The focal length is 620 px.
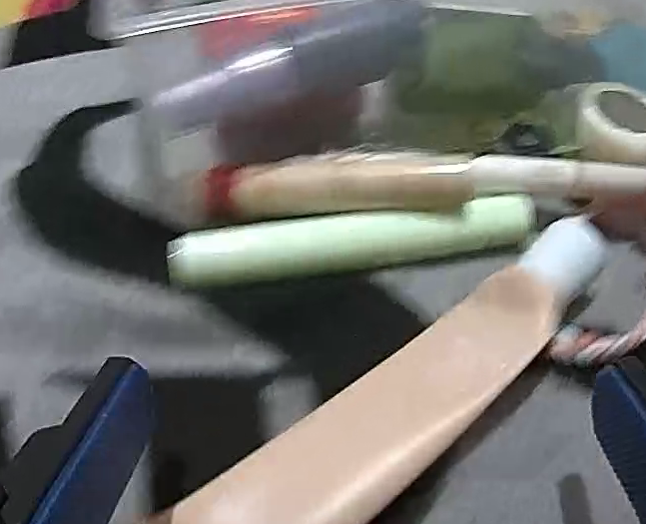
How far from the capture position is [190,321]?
0.169 meters

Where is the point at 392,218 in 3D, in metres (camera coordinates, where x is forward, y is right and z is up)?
(0.178, 0.020, 0.013)

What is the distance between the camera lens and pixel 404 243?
0.582 feet

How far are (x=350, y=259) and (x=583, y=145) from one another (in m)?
0.096

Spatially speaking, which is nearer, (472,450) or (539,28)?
(472,450)

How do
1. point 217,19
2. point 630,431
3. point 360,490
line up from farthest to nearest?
1. point 217,19
2. point 360,490
3. point 630,431

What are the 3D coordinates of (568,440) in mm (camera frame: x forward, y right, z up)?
(147, 63, -48)

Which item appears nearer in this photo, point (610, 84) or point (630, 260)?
point (630, 260)

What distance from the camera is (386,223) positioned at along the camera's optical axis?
177 mm

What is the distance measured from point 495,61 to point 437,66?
0.070 ft

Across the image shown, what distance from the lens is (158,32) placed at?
0.488 ft

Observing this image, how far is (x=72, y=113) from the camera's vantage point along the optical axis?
0.228m

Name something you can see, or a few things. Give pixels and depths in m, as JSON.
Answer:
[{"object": "pale green tube", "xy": [343, 245], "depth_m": 0.176}, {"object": "beige tube", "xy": [373, 444], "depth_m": 0.135}]

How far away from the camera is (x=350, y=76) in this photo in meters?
0.180

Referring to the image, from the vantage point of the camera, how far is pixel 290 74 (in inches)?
6.81

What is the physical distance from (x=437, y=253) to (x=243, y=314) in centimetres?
6.0

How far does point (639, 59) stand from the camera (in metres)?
0.206

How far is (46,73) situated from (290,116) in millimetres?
131
